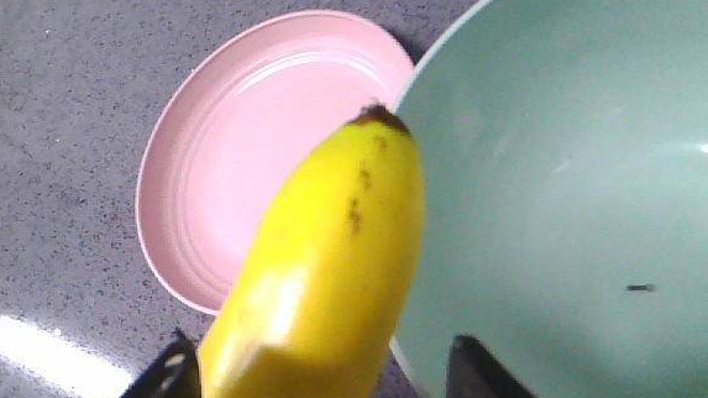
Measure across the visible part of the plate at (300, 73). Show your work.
Real size ≈ 19.2 cm
Edges: (147, 259), (353, 15)
Size in the image = √((353 - 147)² + (259 - 15)²) = 319 px
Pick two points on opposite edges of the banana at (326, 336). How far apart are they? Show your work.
Real size ≈ 3.8 cm
Edges: (231, 290), (382, 364)
Size in the image = √((382 - 231)² + (364 - 290)²) = 168 px
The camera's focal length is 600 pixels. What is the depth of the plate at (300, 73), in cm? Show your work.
Depth = focal length × real size / size in the image = 600 × 19.2 / 319 = 36.1 cm
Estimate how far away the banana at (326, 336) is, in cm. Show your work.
Depth = focal length × real size / size in the image = 600 × 3.8 / 168 = 13.6 cm
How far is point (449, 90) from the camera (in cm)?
24.8
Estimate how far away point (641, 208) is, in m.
0.259
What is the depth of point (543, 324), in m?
0.253
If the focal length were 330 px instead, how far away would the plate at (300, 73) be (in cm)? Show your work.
Depth = focal length × real size / size in the image = 330 × 19.2 / 319 = 19.9 cm
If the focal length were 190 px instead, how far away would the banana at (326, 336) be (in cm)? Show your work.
Depth = focal length × real size / size in the image = 190 × 3.8 / 168 = 4.3 cm
